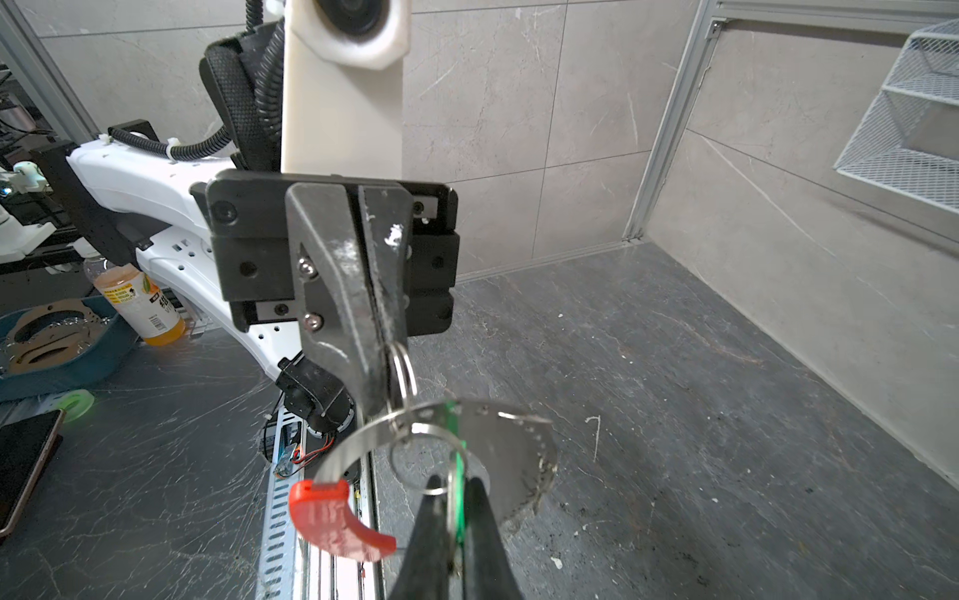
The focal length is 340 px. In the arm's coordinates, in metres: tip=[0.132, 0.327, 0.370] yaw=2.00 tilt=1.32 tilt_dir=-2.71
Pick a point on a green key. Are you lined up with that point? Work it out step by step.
Green key: at (457, 493)
Going straight down, the gripper lands at: (454, 492)
Offset right in the picture: about 0.001 m
Offset up in the picture: about -0.005 m
Picture right, in the arm's axes = (cos(yaw), sin(yaw)) = (cos(2.00), sin(2.00)) = (-0.416, 0.909)
Picture up, in the arm's axes = (-sin(yaw), cos(yaw)) = (-0.909, -0.416)
Move = offset right * picture right + offset up * picture up = 0.001 * (-0.416, 0.909) + (-0.005) * (-0.909, -0.416) = (0.004, 0.003) m
Target = tip + move = (0.132, 0.327) + (0.004, 0.003) = (0.136, 0.330) m
Length of the move = sqrt(0.004^2 + 0.003^2) = 0.005 m
Lined up (within 0.02 m)? 0.005 < 0.02, so yes
